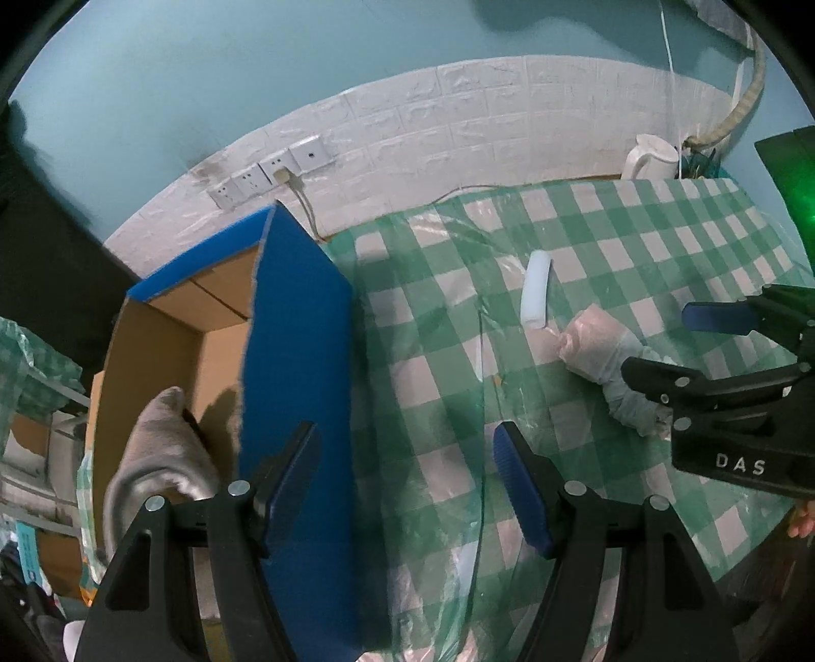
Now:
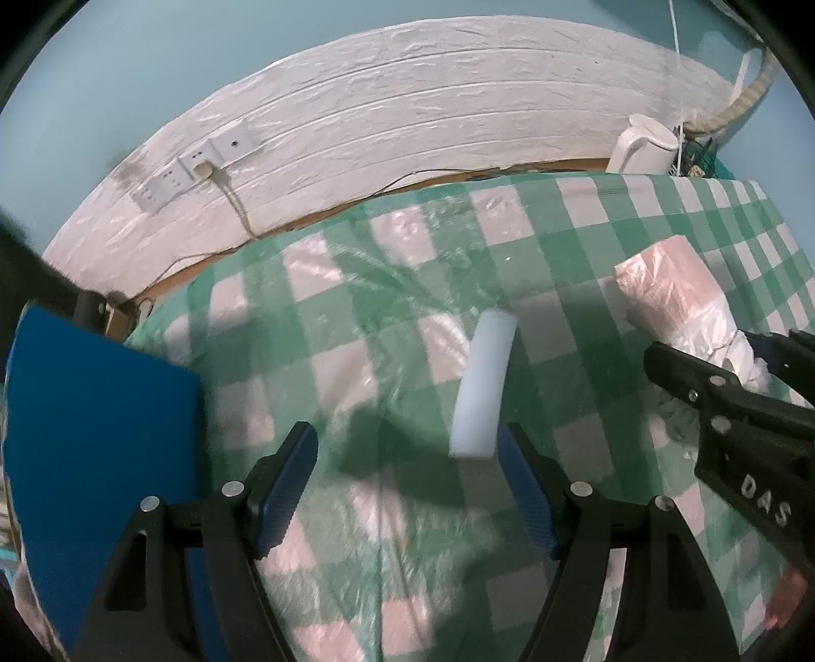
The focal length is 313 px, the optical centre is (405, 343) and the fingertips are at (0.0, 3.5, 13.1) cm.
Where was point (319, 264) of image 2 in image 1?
[433, 227]
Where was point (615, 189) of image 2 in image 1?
[608, 189]
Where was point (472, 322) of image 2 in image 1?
[526, 261]
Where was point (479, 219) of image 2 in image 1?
[525, 207]
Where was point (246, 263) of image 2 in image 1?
[381, 226]
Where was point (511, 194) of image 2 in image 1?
[543, 193]
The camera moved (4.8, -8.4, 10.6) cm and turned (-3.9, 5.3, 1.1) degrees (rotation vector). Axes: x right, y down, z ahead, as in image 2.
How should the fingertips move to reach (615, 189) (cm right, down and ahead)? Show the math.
In image 1: (608, 189)
Lens distortion: too large to triangulate
Depth: about 15.9 cm
Right of the camera: about 14.3 cm
Down from the camera: about -10.6 cm
From the fingertips = (right, down, depth) - fingertips = (14.3, -10.6, 15.9) - (0.0, 3.5, 13.1) = (14.3, -14.1, 2.8) cm
Would the fingertips close on that exact spot? no
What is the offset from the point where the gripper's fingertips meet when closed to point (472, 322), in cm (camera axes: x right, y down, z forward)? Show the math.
In image 1: (526, 261)
Lens distortion: too large to triangulate
Depth: about 15.7 cm
Right of the camera = (x - centre x) * depth / focal length = (472 - 405) * 15.7 / 313 = 3.4 cm
Down from the camera = (y - centre y) * depth / focal length = (322 - 343) * 15.7 / 313 = -1.1 cm
From the fingertips = (right, down, depth) - fingertips = (3.4, -1.1, 15.7) - (0.0, 3.5, 13.1) = (3.4, -4.6, 2.6) cm
Would the fingertips close on that exact spot? no
